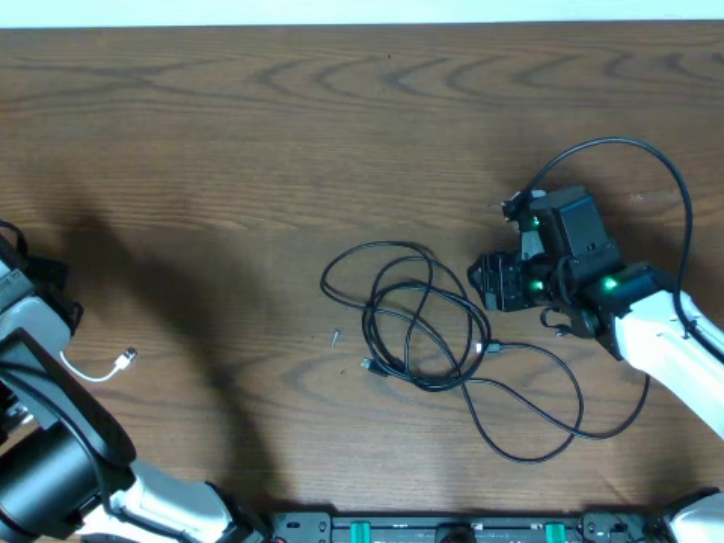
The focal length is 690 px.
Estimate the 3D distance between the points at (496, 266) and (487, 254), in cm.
1.9
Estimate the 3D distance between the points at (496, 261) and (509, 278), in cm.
2.3
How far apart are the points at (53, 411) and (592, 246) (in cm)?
47.0
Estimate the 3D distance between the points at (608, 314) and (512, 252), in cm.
19.3
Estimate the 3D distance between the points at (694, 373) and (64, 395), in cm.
45.2
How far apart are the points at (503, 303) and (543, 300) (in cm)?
4.7
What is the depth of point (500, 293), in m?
0.759
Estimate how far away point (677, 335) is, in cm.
54.2
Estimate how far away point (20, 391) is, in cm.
47.0
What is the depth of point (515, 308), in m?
0.767
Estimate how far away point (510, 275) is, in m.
0.761
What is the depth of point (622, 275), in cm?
62.2
